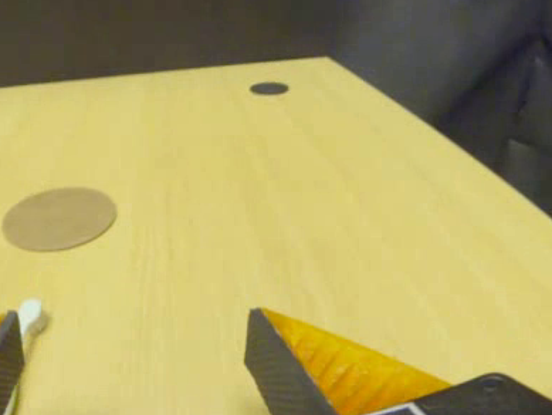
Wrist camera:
Find the real distance, not the image one, between the spot at 460,164 and the spot at 158,37. (in cm) Just the number. 51.2
Measure the spot at 48,26 to the spot at 504,97, straight line. (in cm) Just the number. 83.8
For the spot at 504,97 and the spot at 111,252, which is farther from the camera? spot at 504,97
Any idea how far the spot at 457,64 is from the spot at 98,27? (in cm) Just the number. 63.1
Compare the depth of the spot at 48,26 and the spot at 460,164; which is closer to the camera? spot at 460,164
